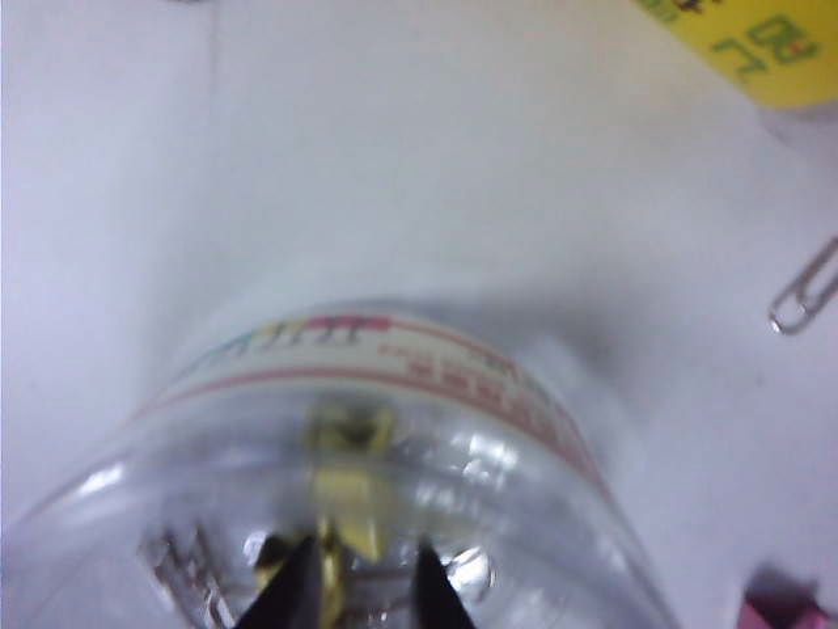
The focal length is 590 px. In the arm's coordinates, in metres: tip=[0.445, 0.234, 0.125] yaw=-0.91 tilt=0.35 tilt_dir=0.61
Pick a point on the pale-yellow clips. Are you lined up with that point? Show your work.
Pale-yellow clips: at (343, 505)
Where the gripper would land: (381, 476)
Offset right in the image ≈ -0.008 m
Offset up in the image ≈ -0.007 m
Image right, in the arm's axes = (cos(yaw), sin(yaw)) = (cos(-0.91), sin(-0.91)) = (0.614, -0.790)
Image up, in the arm's axes = (-sin(yaw), cos(yaw)) = (0.790, 0.614)
Move = offset right * image right + offset up * image up = -0.008 * (0.614, -0.790) + (-0.007) * (0.790, 0.614) = (-0.010, 0.002) m
Target = tip + move = (0.445, 0.234) + (-0.010, 0.002) = (0.435, 0.236) m
Length of the move = sqrt((-0.010)^2 + 0.002^2) = 0.010 m
Lined up (within 0.02 m)? 0.010 < 0.02, so yes
